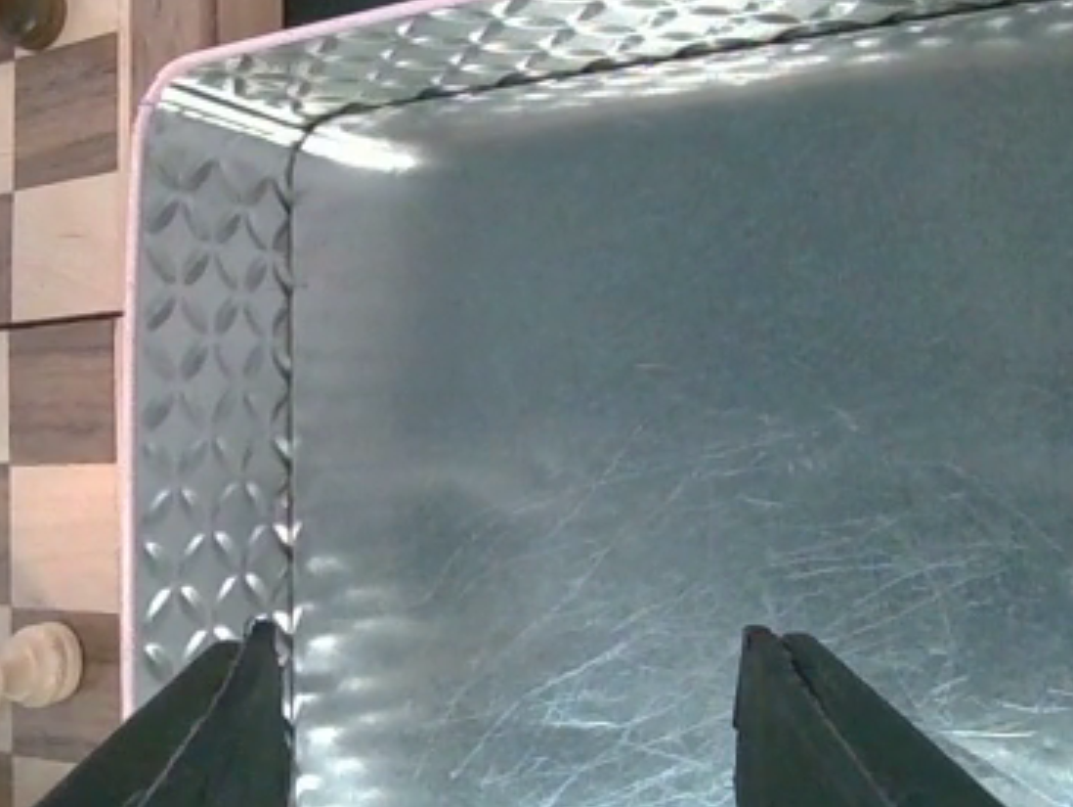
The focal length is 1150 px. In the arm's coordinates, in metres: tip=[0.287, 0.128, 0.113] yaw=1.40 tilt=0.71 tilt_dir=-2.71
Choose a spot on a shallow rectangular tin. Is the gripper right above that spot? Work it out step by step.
Shallow rectangular tin: at (602, 318)
Where the gripper would land: (785, 570)
Gap right in the image: about -0.031 m
Gap up in the image: about 0.042 m
Image right, in the arm's axes = (cos(yaw), sin(yaw)) = (cos(1.40), sin(1.40)) = (0.170, 0.985)
Image up, in the arm's axes = (-sin(yaw), cos(yaw)) = (-0.985, 0.170)
Move = gap right * image right + gap up * image up = -0.031 * (0.170, 0.985) + 0.042 * (-0.985, 0.170) = (-0.047, -0.023) m
Goal = tip + move = (0.287, 0.128) + (-0.047, -0.023) = (0.240, 0.105) m
Length of the move = sqrt((-0.047)^2 + (-0.023)^2) = 0.052 m
Lined up (within 0.02 m)? 0.052 >= 0.02, so no
